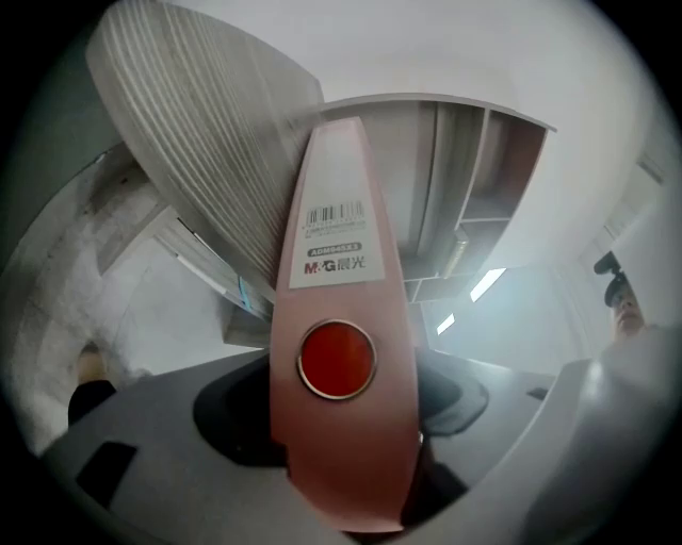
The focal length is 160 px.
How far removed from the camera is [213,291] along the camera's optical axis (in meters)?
0.66

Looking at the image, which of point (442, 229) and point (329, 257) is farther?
point (442, 229)

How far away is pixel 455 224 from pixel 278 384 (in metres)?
0.55

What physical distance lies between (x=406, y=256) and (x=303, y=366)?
29.52 inches

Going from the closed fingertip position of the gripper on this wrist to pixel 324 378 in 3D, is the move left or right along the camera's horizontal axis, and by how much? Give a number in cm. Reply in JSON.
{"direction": "left", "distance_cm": 1.8}

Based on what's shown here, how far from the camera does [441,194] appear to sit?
45.7 cm

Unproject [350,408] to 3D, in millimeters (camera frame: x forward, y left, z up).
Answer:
(66, -3, -69)

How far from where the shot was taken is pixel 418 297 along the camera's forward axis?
869 mm

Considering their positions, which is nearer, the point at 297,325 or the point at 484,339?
the point at 297,325

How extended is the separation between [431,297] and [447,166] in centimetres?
69.0

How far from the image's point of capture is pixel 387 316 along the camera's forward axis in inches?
3.22

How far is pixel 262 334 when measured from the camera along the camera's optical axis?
2.255ft

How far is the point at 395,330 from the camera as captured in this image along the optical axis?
7.8 cm

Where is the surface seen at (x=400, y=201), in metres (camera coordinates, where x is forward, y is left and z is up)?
(0.515, -0.197, 0.242)

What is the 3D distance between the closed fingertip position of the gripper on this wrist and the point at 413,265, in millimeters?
677

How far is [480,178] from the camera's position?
15.76 inches

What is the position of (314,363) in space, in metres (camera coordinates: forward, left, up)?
(0.075, 0.015, -0.048)

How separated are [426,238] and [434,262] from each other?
106 mm

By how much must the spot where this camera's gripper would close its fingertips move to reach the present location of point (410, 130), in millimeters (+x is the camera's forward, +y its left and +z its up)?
(215, -170, 428)

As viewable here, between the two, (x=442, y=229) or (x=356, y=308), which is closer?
(x=356, y=308)

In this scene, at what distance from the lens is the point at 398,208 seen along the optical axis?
53.7 centimetres

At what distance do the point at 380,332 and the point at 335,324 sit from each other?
0.02 metres

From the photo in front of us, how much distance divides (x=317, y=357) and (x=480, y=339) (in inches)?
150.87

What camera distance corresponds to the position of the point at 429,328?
4.28m

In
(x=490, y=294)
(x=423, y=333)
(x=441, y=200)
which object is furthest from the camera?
(x=423, y=333)

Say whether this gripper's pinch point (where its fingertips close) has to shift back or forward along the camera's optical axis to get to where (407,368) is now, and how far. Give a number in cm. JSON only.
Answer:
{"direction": "back", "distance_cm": 4.0}

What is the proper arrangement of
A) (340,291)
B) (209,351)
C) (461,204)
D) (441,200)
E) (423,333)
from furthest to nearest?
(423,333), (209,351), (441,200), (461,204), (340,291)
